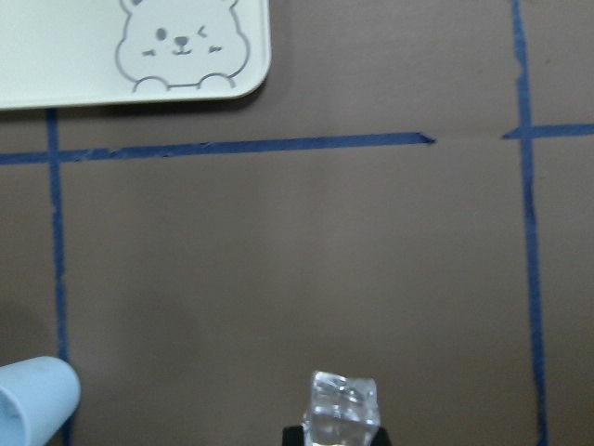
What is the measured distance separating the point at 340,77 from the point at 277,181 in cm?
10.0

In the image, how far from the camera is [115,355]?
36.5cm

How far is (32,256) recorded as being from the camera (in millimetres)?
369

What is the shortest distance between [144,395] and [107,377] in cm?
3.5

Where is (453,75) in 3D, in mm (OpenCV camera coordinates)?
(127, -120, 352)

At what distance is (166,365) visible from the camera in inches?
14.29

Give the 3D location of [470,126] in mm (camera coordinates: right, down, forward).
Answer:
(141, -78, 351)

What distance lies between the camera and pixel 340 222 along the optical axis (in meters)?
0.356

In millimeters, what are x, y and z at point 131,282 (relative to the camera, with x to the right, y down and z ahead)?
(-142, 52, 365)

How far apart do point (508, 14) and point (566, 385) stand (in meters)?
0.306

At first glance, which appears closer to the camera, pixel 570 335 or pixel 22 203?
pixel 570 335

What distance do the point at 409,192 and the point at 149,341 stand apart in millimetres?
251

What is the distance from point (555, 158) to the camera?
0.348 m

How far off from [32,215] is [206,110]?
0.175 metres

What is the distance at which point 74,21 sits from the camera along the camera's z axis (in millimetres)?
366

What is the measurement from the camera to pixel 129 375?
14.35 inches

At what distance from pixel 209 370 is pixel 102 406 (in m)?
0.098

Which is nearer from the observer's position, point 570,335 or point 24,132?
point 570,335

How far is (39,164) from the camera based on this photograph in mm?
368

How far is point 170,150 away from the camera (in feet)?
1.190
